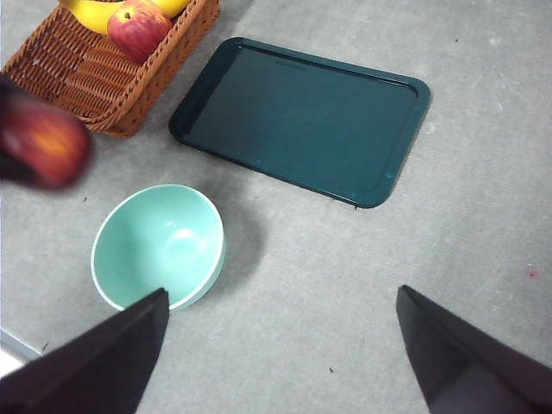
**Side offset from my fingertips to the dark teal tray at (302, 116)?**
right 0.9 in

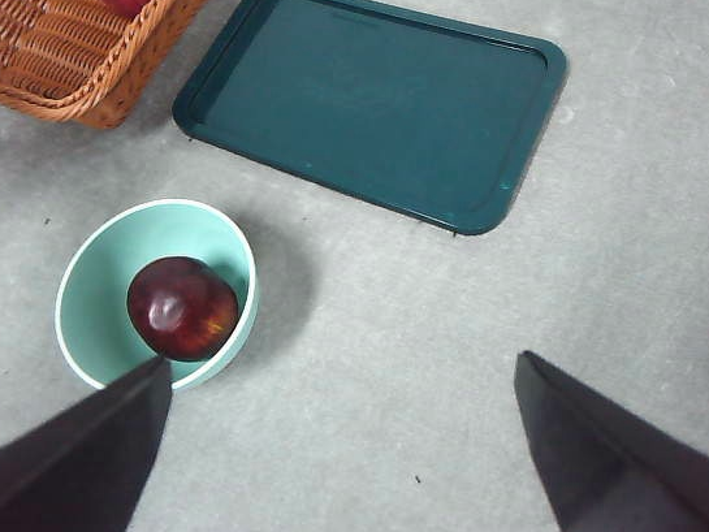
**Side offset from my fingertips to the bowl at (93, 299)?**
left 6.1 in

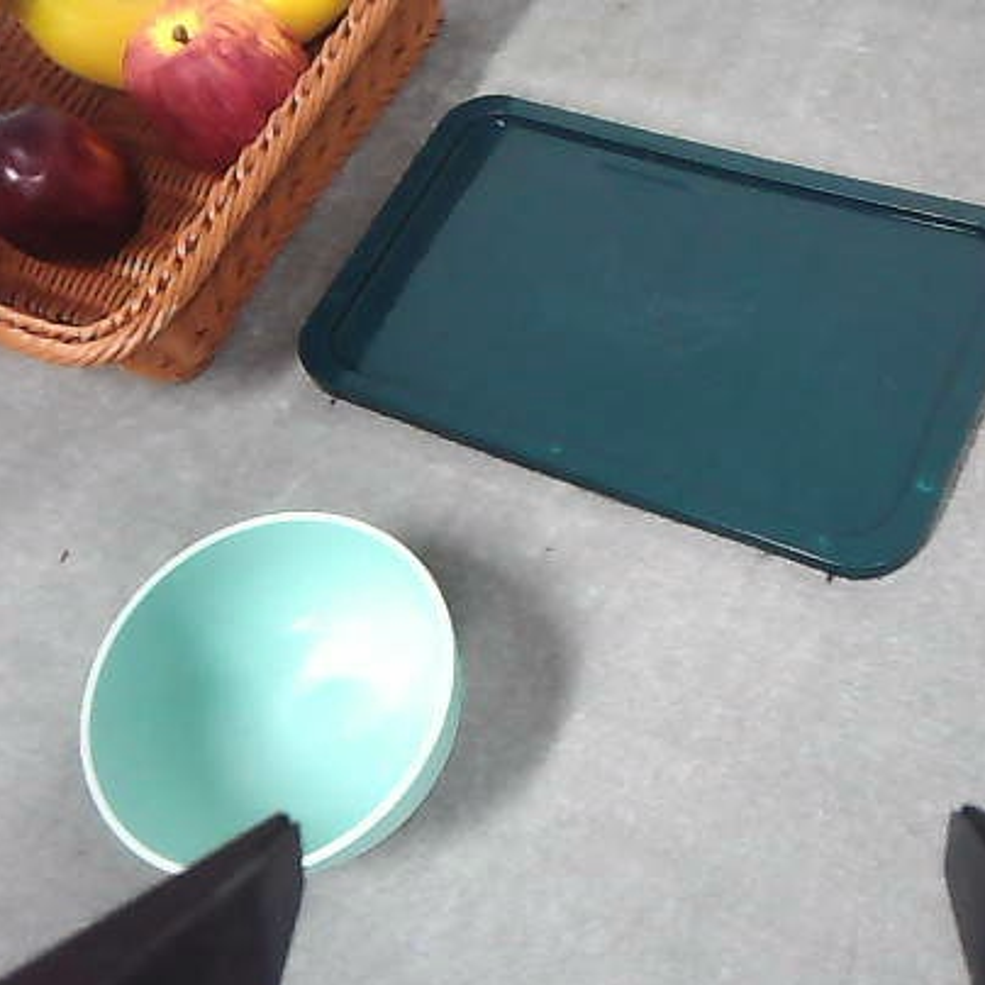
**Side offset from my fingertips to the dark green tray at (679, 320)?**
right 0.9 in

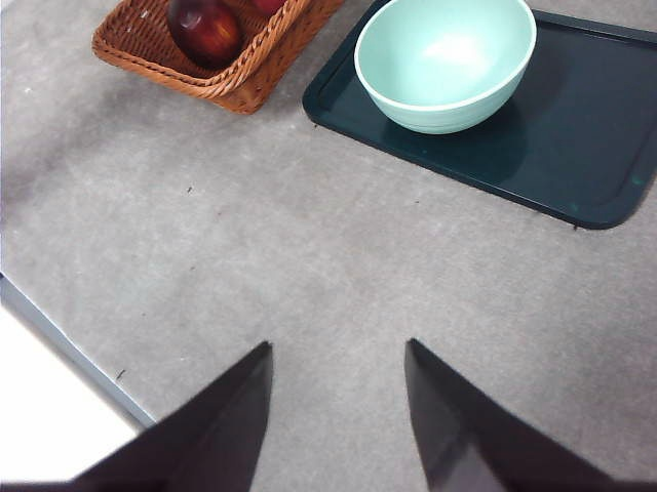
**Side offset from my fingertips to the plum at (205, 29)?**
left 4.5 in

